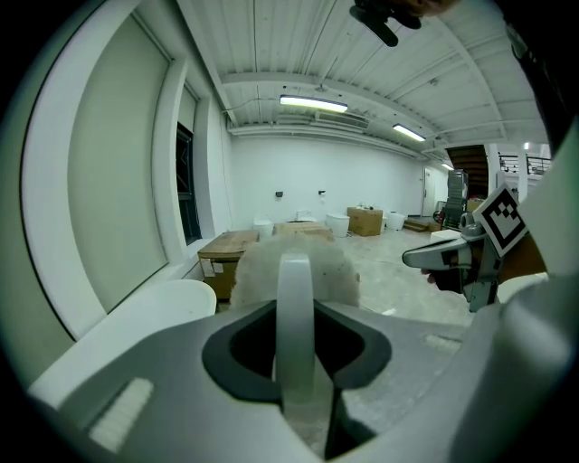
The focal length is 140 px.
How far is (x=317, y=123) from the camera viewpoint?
2.351 metres

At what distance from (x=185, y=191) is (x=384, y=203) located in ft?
15.582

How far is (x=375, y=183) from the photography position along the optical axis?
341.4 centimetres

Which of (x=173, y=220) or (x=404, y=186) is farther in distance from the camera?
(x=404, y=186)

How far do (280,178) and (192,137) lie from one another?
1.964 m

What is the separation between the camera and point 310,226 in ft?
4.230

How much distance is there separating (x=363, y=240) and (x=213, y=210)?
9.315ft

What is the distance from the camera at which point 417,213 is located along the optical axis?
402.0cm

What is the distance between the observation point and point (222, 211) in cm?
207.0

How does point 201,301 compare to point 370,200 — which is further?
point 370,200

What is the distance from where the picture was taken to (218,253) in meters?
1.009

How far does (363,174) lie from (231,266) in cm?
382.4

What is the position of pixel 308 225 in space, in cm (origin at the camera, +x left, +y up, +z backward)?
(-16.7, 7.5, -132.0)

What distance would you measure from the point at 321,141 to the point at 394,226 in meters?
3.210

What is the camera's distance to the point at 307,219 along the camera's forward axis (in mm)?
3002

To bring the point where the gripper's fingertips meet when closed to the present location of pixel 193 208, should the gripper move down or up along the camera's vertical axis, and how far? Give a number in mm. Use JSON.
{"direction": "up", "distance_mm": 394}

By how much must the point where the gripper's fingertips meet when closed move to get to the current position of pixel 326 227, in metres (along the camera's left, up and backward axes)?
(-0.330, 0.110, -1.176)

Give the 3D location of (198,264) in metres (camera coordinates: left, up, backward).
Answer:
(0.975, -0.330, -1.267)

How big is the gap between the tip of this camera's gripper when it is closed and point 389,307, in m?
1.396

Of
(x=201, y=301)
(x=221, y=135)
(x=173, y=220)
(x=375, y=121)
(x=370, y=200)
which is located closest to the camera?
(x=201, y=301)

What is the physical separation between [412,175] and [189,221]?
6132 mm

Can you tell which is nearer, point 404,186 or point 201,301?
point 201,301

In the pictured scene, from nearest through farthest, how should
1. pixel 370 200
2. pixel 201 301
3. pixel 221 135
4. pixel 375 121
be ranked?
pixel 201 301 < pixel 221 135 < pixel 375 121 < pixel 370 200

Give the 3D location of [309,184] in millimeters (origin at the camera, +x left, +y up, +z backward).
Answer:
(-456, 1190, -3161)

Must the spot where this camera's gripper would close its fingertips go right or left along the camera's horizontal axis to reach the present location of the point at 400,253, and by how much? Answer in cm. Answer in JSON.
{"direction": "right", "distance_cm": 193.3}

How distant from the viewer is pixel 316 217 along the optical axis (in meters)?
3.411

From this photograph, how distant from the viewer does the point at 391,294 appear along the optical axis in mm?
1145
